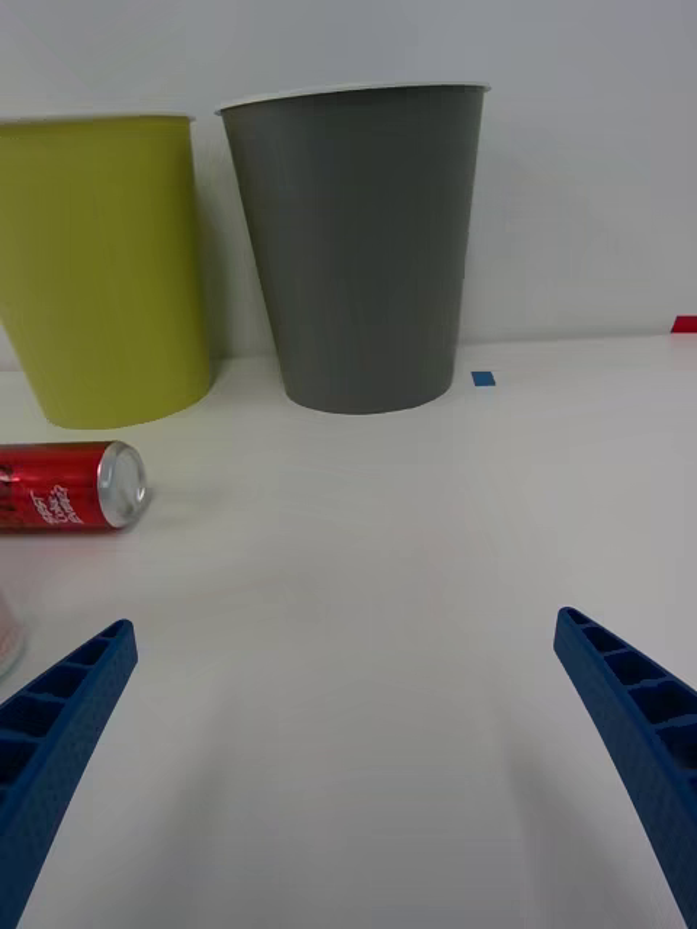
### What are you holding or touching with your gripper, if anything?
I'm not holding or touching anything.

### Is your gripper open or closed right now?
It's open

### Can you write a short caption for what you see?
A red can lies on its side on a white surface in front of a yellow-green bin and a dark gray bin.

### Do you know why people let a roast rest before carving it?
Resting lets the juices settle back into the meat, so less runs out when it's carved.

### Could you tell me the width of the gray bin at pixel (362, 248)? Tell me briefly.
The breadth of the gray bin at pixel (362, 248) is about 17cm.

